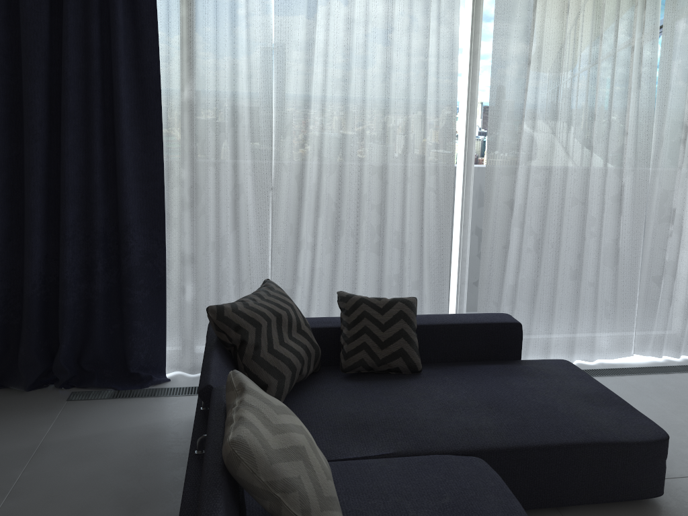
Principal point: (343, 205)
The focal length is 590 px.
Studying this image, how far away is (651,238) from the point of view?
12.8 ft

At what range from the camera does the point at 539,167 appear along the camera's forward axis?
369 cm

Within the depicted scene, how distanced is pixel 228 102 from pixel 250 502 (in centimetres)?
217

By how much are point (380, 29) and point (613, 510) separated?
8.65 feet

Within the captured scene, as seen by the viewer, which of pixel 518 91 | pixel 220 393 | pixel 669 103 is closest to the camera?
pixel 220 393

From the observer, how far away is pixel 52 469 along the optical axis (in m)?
2.53

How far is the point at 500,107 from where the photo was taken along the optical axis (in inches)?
141

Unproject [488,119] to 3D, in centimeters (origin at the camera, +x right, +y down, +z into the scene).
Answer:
(92, -55, 381)

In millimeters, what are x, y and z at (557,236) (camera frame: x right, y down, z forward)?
(1350, 201, 3745)

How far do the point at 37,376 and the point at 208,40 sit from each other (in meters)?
2.09

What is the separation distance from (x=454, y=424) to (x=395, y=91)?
77.4 inches

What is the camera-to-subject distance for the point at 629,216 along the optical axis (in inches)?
151

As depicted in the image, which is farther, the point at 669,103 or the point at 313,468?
the point at 669,103

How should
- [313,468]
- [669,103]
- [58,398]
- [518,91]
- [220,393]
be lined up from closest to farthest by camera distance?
[313,468] → [220,393] → [58,398] → [518,91] → [669,103]

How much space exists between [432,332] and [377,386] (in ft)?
1.66

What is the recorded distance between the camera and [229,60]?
131 inches

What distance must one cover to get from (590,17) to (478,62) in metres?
0.72

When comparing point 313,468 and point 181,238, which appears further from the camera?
point 181,238

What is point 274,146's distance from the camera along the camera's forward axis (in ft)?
11.3

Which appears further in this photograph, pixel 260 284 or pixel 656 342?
pixel 656 342

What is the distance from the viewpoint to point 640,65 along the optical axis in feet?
12.0

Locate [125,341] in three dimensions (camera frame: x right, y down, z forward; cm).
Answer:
(-124, 77, 337)

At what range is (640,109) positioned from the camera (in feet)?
12.3
